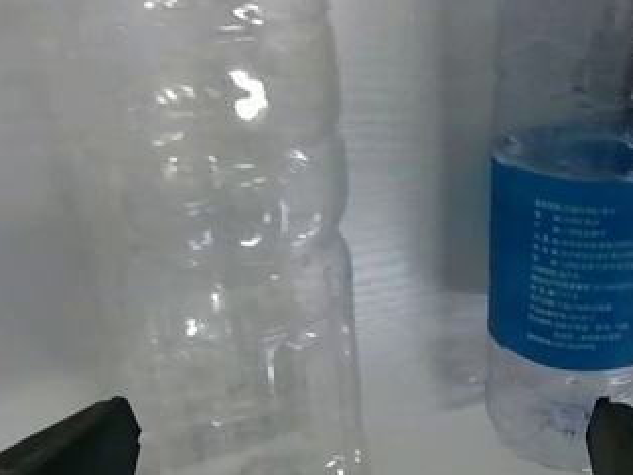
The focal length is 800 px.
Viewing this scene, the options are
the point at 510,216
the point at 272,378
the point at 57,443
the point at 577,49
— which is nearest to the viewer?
the point at 57,443

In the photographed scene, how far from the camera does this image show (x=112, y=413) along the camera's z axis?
0.142 metres

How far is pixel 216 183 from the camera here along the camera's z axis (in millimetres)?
234

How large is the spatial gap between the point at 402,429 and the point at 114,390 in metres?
0.110

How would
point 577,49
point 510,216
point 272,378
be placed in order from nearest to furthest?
point 577,49
point 510,216
point 272,378

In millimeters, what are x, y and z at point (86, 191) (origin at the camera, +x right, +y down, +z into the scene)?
(-63, -12, 228)

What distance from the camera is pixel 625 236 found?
0.731 feet

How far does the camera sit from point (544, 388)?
0.825 feet

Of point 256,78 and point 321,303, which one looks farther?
point 321,303

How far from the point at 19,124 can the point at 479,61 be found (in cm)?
13.7

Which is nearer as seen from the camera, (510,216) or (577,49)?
(577,49)

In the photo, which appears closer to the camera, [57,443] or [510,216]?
[57,443]

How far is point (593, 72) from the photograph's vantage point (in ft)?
0.707

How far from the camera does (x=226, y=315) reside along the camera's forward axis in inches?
9.83

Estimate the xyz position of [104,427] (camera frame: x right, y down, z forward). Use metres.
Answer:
(-0.036, 0.032, 0.136)

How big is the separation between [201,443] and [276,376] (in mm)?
33

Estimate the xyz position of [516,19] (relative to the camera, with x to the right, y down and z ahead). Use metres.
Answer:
(0.056, -0.061, 0.226)

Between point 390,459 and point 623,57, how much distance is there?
0.171 meters

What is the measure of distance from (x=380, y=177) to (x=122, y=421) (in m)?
0.135

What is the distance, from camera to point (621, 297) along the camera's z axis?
0.755 feet

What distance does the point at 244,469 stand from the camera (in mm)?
261

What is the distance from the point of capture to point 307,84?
0.234 meters

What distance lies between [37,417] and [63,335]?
0.093ft
